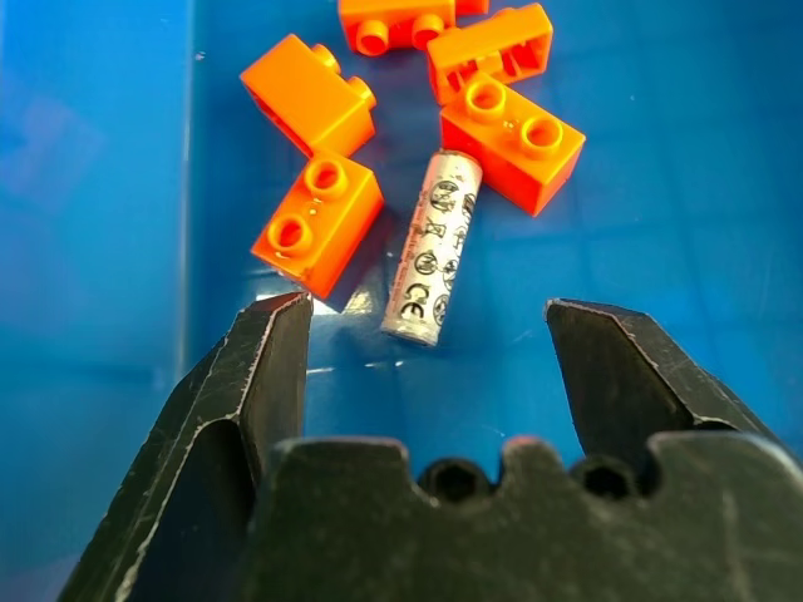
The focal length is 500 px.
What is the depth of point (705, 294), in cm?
13.3
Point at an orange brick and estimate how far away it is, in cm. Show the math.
Pixel: (525, 149)
Endpoints: (483, 175), (532, 104)
Span in the image = sqrt((532 - 483)^2 + (175 - 104)^2) = 86 px
Real span ≈ 2.3 cm
Distance = focal length * real span / span in the image = 500 * 2.3 / 86 = 13.4 cm
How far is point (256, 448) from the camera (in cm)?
6.6
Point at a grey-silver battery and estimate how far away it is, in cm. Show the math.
Pixel: (444, 210)
Endpoints: (408, 339), (460, 153)
Span in the image = sqrt((460 - 408)^2 + (339 - 153)^2) = 193 px
Real span ≈ 5.3 cm
Distance = focal length * real span / span in the image = 500 * 5.3 / 193 = 13.7 cm
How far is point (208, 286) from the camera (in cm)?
14.7
